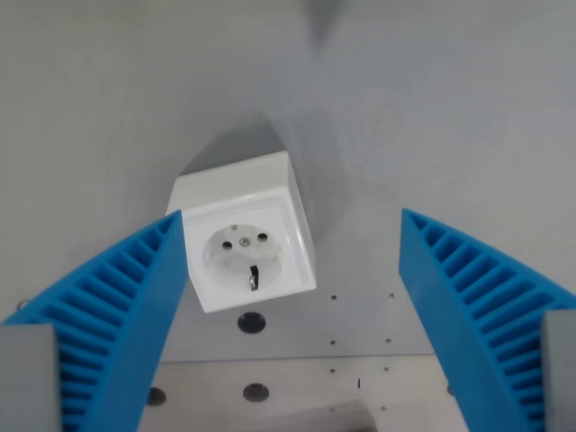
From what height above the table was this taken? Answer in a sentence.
It's 27.4 centimeters up.
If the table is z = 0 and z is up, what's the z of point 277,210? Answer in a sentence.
It's 4.8 centimeters up.
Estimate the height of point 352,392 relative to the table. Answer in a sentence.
Its height is 0.0 centimeters.
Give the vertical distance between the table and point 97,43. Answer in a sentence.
It's 0.0 centimeters up.
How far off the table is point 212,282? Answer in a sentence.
Its height is 4.8 centimeters.
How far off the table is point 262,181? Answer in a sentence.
Its height is 3.4 centimeters.
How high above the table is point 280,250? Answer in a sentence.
It's 4.7 centimeters up.
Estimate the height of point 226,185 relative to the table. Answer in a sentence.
It's 2.9 centimeters up.
